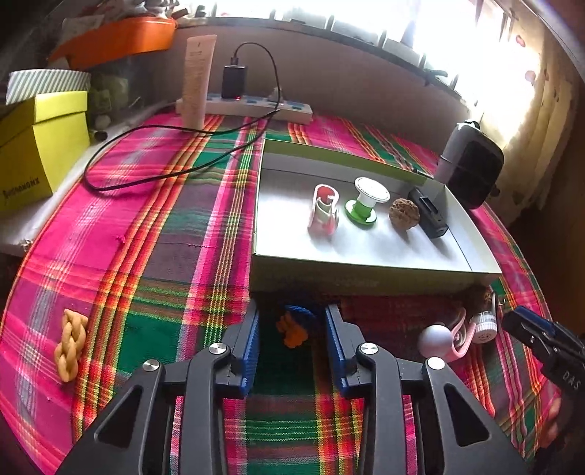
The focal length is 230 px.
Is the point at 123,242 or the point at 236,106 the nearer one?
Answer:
the point at 123,242
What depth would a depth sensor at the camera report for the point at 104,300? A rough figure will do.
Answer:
4in
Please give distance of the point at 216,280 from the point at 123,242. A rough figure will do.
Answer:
3in
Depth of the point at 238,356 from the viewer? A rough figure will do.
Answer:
3in
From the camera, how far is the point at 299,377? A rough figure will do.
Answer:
4in
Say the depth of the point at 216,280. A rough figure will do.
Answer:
5in
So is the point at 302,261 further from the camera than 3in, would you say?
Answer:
yes
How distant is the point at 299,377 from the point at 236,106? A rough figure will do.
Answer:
16in
